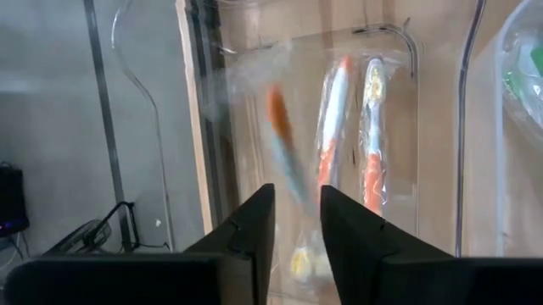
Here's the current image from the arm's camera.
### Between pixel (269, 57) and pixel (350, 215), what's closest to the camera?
Pixel (350, 215).

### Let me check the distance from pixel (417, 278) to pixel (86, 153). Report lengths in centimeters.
191 cm.

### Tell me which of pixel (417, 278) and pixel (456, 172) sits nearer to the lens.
Pixel (417, 278).

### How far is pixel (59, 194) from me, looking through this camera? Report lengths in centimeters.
179 cm.

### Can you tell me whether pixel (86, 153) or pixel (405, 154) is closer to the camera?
Pixel (405, 154).

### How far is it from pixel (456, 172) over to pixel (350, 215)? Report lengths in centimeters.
15 cm.

